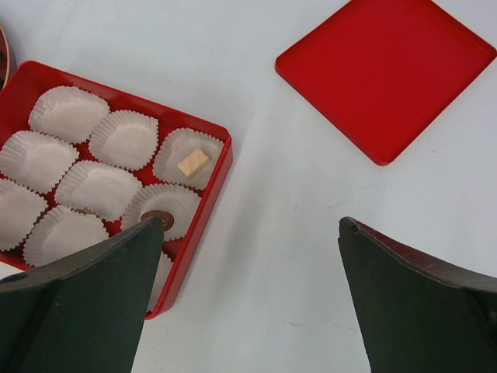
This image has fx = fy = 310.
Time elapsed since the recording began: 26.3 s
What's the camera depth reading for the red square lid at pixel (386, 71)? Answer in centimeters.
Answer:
about 40.7 centimetres
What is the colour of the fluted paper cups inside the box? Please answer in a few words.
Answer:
They are white.
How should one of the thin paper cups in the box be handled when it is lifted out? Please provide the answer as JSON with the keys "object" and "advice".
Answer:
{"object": "paper cup", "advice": "Grip the fluted edge lightly and lift it slowly to avoid crushing or tearing the paper."}
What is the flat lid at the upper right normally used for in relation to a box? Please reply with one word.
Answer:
Covering
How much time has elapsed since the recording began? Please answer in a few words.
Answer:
26.3 s
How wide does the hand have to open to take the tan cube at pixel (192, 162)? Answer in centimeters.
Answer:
about 2.2 centimetres
